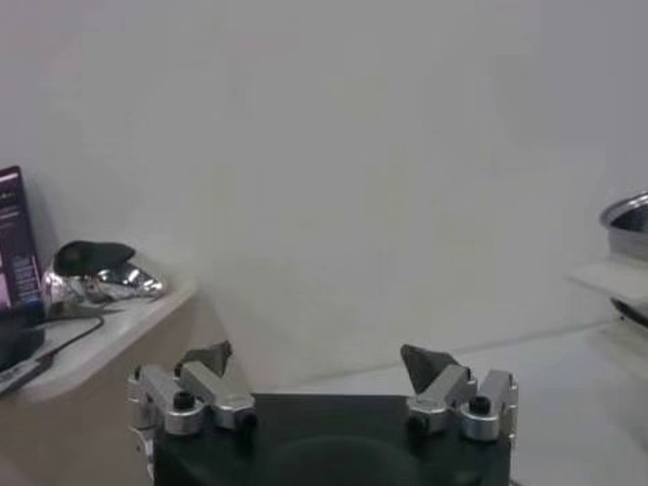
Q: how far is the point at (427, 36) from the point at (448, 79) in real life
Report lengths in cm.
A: 6.8 cm
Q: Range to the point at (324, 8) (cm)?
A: 64.8 cm
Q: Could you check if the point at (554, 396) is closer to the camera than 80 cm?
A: Yes
